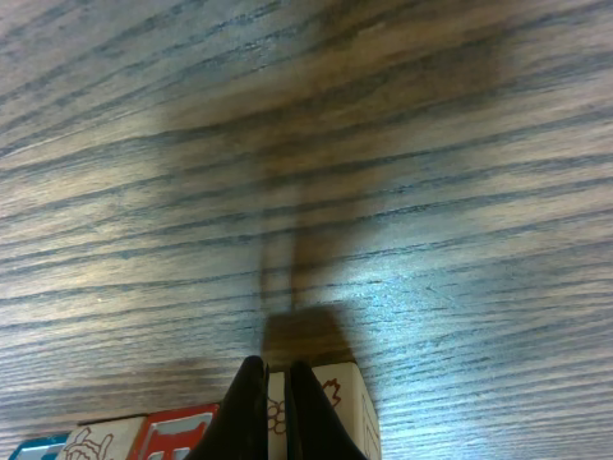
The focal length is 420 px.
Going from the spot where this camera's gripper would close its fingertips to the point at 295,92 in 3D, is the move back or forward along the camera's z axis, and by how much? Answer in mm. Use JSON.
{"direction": "back", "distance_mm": 20}

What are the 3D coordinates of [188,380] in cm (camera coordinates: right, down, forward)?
(-3.5, 4.5, 12.2)

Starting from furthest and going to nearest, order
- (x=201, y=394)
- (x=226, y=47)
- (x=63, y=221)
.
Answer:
(x=201, y=394), (x=63, y=221), (x=226, y=47)

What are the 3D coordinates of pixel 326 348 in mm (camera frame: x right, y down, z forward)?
(5, 31, 110)

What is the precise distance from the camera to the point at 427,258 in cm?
9.2

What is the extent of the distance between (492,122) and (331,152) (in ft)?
0.096

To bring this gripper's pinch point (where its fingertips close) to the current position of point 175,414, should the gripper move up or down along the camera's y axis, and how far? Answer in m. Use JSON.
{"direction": "down", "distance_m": 0.024}

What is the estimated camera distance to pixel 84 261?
100 millimetres

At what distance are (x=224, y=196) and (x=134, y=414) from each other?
0.091 metres

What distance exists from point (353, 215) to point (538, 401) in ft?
0.255

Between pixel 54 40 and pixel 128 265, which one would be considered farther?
pixel 128 265

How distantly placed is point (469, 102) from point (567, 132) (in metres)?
0.019

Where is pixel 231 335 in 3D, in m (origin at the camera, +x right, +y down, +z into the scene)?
(-0.020, 0.028, 0.110)

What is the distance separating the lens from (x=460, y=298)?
0.098 m

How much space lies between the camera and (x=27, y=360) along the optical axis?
12.3 centimetres

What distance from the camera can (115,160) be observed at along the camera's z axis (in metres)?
0.085

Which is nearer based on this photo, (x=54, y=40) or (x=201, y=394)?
(x=54, y=40)

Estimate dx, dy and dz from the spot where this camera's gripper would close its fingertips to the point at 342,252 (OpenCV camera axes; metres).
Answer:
(0.013, -0.029, -0.002)

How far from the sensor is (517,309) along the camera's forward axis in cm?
9.8

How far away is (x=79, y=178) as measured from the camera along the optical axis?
0.287 feet

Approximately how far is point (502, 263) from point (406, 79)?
0.046 m

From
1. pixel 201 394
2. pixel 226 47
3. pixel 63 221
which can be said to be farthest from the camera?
pixel 201 394

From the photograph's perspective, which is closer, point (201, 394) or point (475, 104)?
point (475, 104)

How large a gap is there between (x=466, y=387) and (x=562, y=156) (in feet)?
0.219

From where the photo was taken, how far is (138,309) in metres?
0.107

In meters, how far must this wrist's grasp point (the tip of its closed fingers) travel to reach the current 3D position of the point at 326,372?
0.020

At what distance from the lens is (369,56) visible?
0.233 feet
